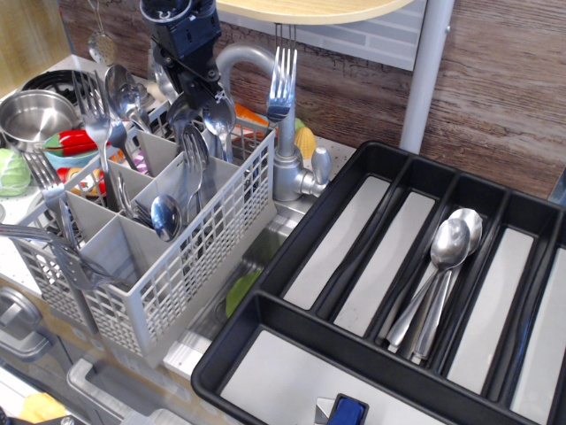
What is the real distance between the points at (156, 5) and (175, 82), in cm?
10.5
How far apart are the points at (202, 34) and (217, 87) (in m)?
0.04
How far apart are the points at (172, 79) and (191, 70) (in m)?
0.06
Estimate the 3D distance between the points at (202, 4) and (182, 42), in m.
0.04
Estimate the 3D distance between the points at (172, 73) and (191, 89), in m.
0.04
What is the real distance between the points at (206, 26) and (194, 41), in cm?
1.6
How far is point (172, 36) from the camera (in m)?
0.43
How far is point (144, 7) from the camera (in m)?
0.42
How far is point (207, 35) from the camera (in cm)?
45.7
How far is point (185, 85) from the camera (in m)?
0.47
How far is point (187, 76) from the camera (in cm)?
46.6
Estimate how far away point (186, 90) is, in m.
0.48
